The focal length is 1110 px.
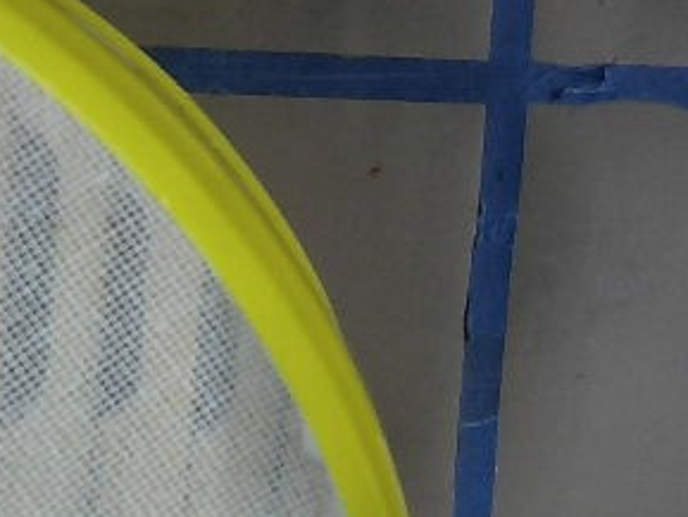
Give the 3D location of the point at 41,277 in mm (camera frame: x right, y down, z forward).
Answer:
(-46, 3, 167)

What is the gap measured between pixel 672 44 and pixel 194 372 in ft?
0.515

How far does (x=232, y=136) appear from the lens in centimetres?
25.4

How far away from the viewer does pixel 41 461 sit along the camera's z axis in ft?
0.562

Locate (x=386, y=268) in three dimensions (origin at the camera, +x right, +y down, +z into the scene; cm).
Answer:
(1.0, 0.2, 26.6)

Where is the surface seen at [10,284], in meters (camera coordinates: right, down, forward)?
(-0.051, 0.004, 0.168)

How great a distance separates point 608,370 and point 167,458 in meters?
0.144

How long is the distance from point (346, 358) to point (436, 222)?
0.138m

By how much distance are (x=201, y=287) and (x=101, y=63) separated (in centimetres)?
5.0

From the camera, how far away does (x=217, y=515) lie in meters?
0.170

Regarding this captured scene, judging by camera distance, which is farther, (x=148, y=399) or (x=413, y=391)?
(x=413, y=391)

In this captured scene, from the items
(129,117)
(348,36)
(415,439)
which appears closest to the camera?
(129,117)

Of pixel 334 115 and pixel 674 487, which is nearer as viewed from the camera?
pixel 334 115

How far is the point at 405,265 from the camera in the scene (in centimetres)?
26.6

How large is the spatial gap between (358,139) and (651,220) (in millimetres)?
76

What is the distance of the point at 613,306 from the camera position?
0.276 meters

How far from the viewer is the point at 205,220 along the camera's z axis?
0.122 meters

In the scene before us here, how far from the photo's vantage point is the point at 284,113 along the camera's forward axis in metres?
0.255

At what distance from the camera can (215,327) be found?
0.163m

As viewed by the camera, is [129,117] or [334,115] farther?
[334,115]

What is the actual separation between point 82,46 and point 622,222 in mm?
182

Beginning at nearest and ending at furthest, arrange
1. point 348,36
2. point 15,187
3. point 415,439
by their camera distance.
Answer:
point 15,187
point 348,36
point 415,439

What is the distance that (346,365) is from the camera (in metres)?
0.129
